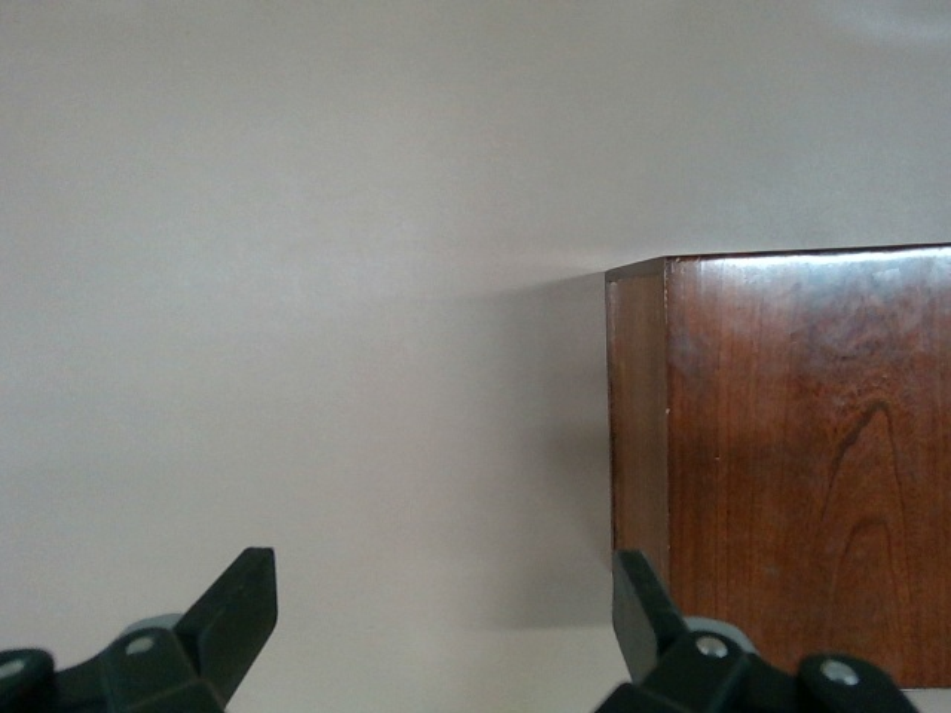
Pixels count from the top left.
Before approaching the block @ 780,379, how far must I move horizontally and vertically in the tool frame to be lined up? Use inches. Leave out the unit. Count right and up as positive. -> 9.1, 1.1
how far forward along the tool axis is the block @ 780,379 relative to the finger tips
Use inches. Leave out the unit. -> 10.3
